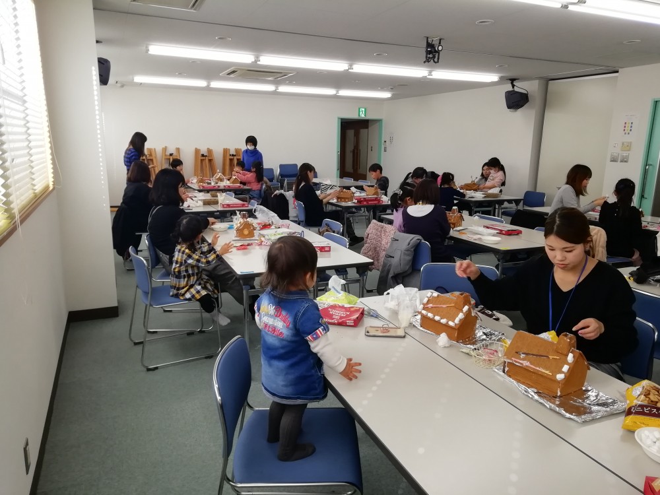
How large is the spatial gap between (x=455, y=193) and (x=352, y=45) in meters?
2.72

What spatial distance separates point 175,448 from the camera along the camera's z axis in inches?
94.0

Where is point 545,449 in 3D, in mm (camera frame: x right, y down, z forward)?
(592, 555, 1249)

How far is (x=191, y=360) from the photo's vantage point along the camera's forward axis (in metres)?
3.36

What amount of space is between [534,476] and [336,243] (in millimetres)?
2811

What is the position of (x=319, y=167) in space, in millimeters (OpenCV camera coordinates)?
(-283, -2215, 12562)

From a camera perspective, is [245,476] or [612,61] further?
[612,61]

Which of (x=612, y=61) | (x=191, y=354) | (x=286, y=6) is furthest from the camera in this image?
(x=612, y=61)

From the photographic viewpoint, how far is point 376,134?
1335 cm

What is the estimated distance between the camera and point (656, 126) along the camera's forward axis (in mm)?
6766

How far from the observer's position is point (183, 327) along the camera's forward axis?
3.99m

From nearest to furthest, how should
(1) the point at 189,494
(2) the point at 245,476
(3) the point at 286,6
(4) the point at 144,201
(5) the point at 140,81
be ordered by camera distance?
(2) the point at 245,476 < (1) the point at 189,494 < (3) the point at 286,6 < (4) the point at 144,201 < (5) the point at 140,81

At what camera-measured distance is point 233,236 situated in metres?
4.10

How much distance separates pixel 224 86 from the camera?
990 cm

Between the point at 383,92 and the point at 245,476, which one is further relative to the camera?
the point at 383,92

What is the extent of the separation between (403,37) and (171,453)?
16.2 ft

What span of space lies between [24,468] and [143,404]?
93 cm

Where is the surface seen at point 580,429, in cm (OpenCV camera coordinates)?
(74, 54, 134)

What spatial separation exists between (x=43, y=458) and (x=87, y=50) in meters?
3.09

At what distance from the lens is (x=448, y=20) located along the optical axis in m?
4.62

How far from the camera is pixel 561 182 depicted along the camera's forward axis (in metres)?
8.45

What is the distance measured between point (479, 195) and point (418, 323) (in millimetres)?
5842

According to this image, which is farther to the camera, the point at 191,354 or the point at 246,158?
the point at 246,158
